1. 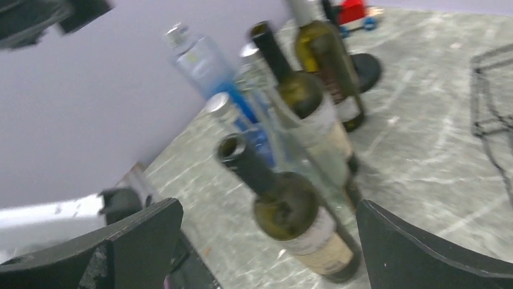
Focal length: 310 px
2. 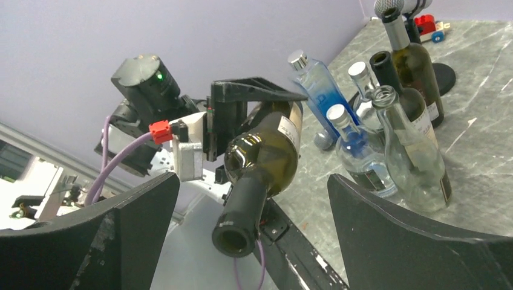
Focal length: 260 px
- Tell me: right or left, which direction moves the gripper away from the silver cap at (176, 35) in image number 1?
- right
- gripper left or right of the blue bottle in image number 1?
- right
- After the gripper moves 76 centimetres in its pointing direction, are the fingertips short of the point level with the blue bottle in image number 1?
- no
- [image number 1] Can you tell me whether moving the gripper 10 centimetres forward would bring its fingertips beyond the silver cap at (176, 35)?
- no
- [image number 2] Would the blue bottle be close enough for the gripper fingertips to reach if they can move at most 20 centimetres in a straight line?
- no
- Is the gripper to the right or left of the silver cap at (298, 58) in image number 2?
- left
